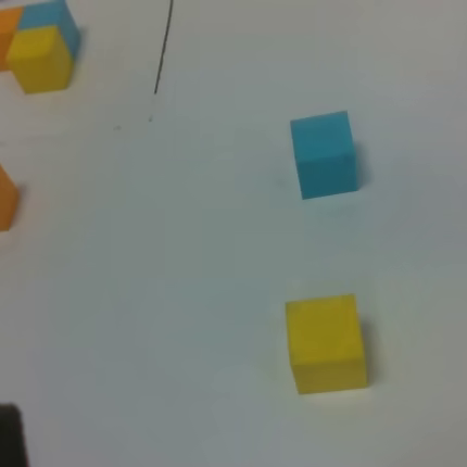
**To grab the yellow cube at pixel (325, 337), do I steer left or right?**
Looks like right.

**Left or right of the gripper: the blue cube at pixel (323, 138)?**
Right, as far as I can tell.

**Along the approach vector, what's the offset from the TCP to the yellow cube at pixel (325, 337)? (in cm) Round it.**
21 centimeters along the approach axis.

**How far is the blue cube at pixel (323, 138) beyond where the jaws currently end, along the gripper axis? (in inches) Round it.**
13 inches.

